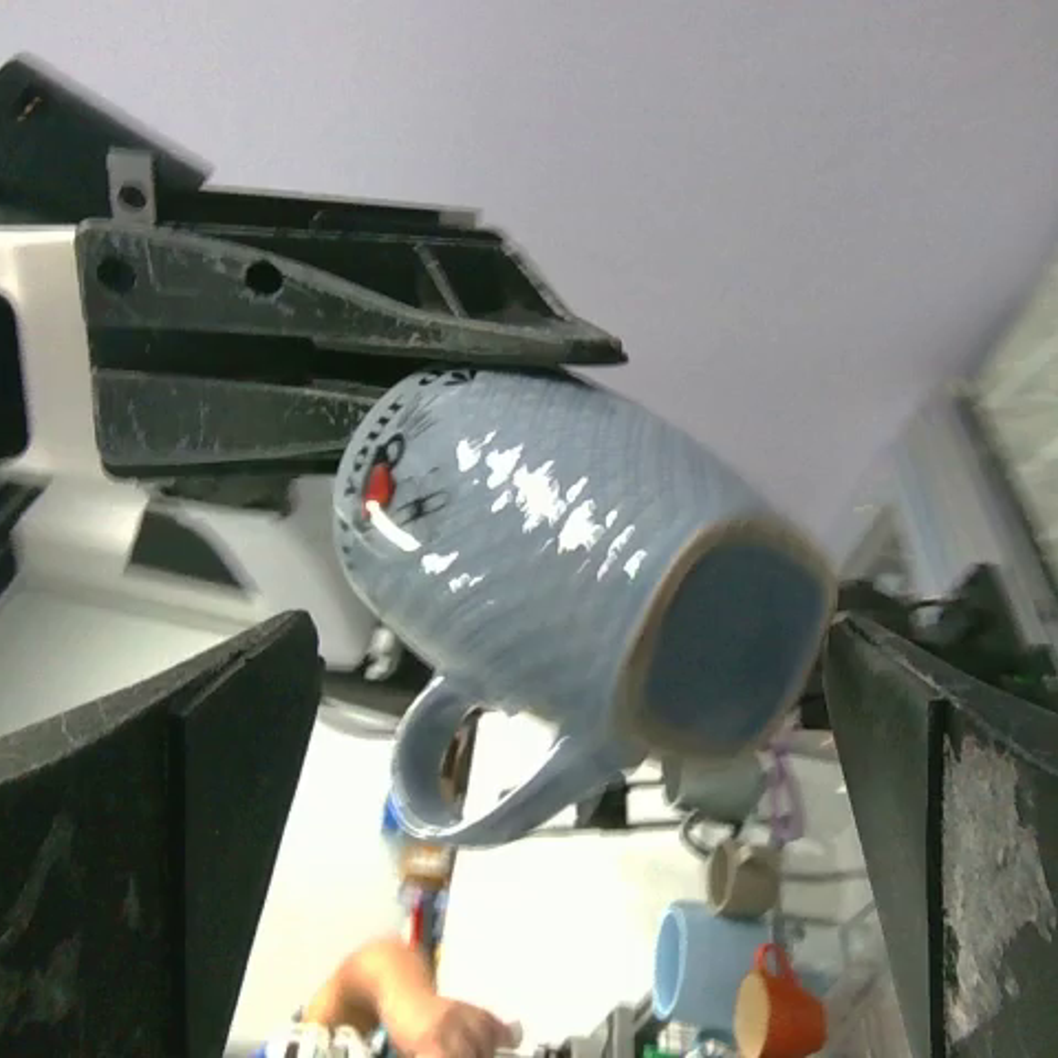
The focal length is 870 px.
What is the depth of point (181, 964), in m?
0.096
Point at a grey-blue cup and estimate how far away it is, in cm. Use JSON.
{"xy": [583, 571], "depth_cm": 12.3}
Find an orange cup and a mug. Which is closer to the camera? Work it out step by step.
Orange cup: pixel (779, 1019), depth ≈ 63.1 cm
Mug: pixel (746, 871), depth ≈ 77.2 cm
Comparison: 63.1 < 77.2
Closer to the camera: orange cup
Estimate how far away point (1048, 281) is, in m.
0.601
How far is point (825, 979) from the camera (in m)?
0.689
